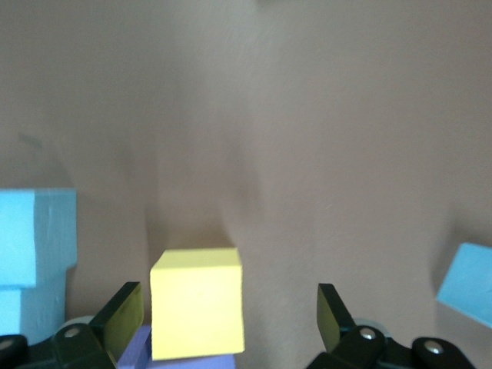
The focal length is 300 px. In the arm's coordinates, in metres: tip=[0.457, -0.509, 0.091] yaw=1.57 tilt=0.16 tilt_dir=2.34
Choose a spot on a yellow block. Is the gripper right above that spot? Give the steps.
Yellow block: at (195, 284)
Where the gripper would land: (227, 281)
Gap right in the picture ≈ -0.021 m
Gap up in the picture ≈ -0.001 m
Picture right, in the arm's axes = (cos(yaw), sin(yaw)) = (cos(1.57), sin(1.57)) = (0.001, 1.000)
Picture up, in the arm's axes = (-sin(yaw), cos(yaw)) = (-1.000, 0.001)
Move = gap right * picture right + gap up * picture up = -0.021 * (0.001, 1.000) + (-0.001) * (-1.000, 0.001) = (0.001, -0.021) m
New position = tip + move = (0.457, -0.509) + (0.001, -0.021) = (0.458, -0.530) m
Length of the move = sqrt(0.001^2 + (-0.021)^2) = 0.021 m
Lined up (within 0.02 m)? 0.021 >= 0.02, so no
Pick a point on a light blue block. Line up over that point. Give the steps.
Light blue block: at (465, 291)
Where the gripper would land: (227, 281)
Gap right in the picture ≈ 0.208 m
Gap up in the picture ≈ -0.031 m
Picture right, in the arm's axes = (cos(yaw), sin(yaw)) = (cos(1.57), sin(1.57)) = (0.001, 1.000)
Picture up, in the arm's axes = (-sin(yaw), cos(yaw)) = (-1.000, 0.001)
Move = gap right * picture right + gap up * picture up = 0.208 * (0.001, 1.000) + (-0.031) * (-1.000, 0.001) = (0.031, 0.208) m
New position = tip + move = (0.457, -0.509) + (0.031, 0.208) = (0.488, -0.301) m
Length of the move = sqrt(0.031^2 + 0.208^2) = 0.210 m
Already lined up (within 0.02 m)? 0.210 >= 0.02, so no
